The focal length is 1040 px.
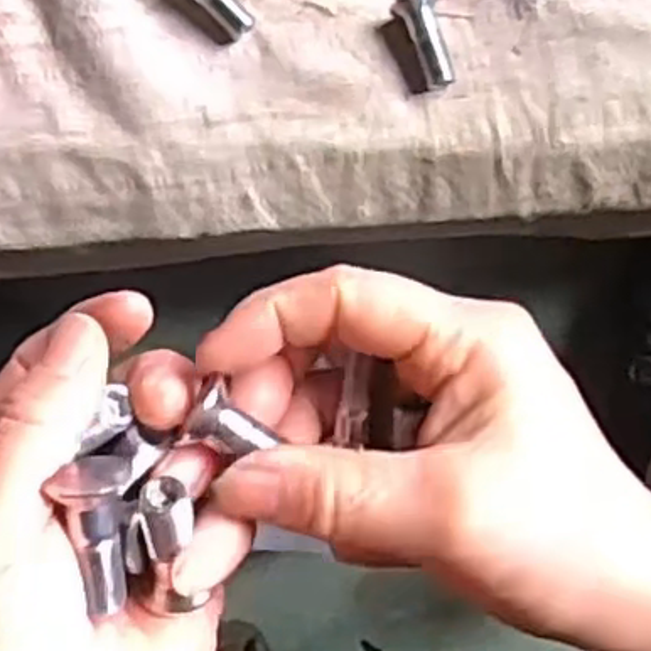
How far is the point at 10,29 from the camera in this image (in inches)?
15.57

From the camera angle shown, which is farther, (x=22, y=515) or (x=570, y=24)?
(x=570, y=24)

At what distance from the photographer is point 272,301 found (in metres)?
0.25

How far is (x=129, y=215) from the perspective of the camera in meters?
0.40

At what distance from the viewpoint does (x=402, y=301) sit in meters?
0.24

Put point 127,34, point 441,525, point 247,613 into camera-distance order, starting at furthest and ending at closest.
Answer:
point 247,613 > point 127,34 > point 441,525

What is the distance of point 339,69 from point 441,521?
215mm

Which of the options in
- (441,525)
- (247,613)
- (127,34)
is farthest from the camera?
(247,613)

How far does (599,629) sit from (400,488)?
0.06 metres

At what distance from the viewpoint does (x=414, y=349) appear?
0.801 feet

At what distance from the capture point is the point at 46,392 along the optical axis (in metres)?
0.24

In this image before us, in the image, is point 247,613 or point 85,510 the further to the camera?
point 247,613

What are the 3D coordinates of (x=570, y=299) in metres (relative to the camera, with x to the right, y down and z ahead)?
(0.161, -0.017, 0.677)

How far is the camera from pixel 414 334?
0.24m

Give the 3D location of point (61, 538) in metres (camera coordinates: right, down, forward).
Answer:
(-0.059, 0.048, 0.241)

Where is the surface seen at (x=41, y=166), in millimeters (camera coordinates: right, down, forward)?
(-105, -59, 386)

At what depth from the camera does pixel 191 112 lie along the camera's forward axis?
15.10 inches

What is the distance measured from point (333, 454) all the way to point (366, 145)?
17.6 cm

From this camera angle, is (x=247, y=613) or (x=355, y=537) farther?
(x=247, y=613)

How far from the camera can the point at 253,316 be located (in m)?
0.25

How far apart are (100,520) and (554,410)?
0.11 m

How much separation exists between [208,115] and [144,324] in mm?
144
